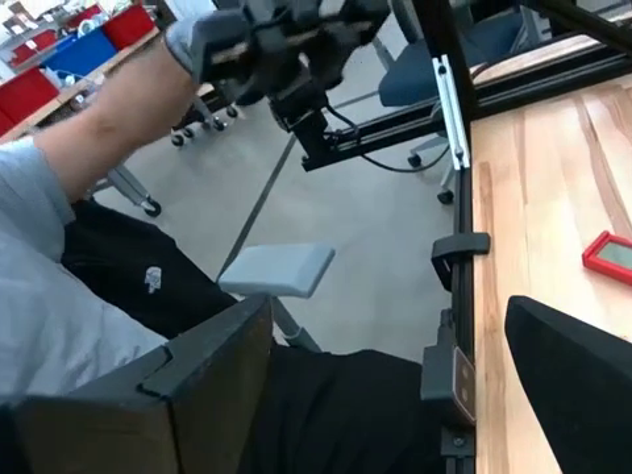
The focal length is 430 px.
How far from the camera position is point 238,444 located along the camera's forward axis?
0.286 feet

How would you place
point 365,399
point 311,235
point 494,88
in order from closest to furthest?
1. point 365,399
2. point 494,88
3. point 311,235

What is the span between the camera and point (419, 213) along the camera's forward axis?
6.187 ft

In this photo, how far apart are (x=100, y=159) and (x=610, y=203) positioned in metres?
0.603

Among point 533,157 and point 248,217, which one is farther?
point 248,217

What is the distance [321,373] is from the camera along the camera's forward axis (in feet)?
2.097

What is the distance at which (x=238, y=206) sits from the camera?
2827mm

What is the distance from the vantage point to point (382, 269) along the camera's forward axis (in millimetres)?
1756

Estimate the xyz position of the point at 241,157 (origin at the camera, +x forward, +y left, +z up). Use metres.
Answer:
(3.451, 0.580, 0.631)

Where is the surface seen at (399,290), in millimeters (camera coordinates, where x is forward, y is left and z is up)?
(1626, -323, -204)

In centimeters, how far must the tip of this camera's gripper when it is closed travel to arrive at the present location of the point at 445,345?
22.6

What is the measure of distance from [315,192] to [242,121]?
1931 millimetres

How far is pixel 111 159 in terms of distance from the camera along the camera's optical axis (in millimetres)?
592

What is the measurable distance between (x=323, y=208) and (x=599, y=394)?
2258 millimetres

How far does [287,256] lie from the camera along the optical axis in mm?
717

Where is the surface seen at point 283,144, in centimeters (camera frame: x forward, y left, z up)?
(323.5, 23.4, 69.4)

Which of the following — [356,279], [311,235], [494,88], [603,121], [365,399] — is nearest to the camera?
[603,121]

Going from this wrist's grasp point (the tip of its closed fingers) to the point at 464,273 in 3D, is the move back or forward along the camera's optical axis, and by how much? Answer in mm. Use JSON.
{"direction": "forward", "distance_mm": 313}

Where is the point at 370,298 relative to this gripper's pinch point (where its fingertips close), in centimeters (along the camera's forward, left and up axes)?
(156.8, -19.8, -22.2)

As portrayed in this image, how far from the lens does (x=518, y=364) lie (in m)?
0.096

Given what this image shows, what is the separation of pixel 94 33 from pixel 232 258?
2.004m

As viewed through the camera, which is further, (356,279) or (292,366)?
(356,279)

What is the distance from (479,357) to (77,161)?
540mm

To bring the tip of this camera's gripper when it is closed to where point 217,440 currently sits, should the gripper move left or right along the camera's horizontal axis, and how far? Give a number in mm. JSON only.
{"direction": "left", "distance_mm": 37}

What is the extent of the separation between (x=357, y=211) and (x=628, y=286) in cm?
182.2

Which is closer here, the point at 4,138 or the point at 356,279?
the point at 356,279

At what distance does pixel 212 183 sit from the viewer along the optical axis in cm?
332.3
